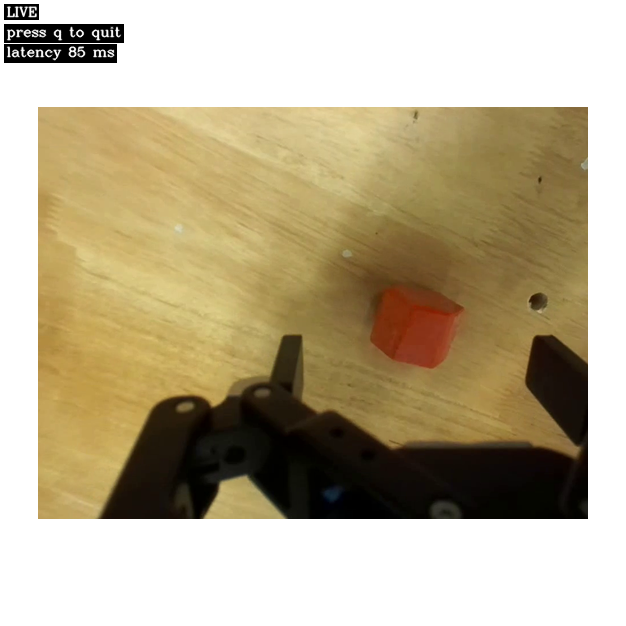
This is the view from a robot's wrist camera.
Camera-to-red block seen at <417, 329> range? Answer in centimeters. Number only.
18.2
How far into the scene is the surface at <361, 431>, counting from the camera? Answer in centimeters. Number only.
9.1
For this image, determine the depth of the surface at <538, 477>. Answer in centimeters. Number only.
8.3
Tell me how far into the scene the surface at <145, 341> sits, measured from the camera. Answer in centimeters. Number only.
23.4
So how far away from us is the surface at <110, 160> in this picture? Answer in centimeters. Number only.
20.6
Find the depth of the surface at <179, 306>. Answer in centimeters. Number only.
22.6
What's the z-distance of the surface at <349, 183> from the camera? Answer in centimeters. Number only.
20.0
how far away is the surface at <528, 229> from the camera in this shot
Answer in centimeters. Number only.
19.9
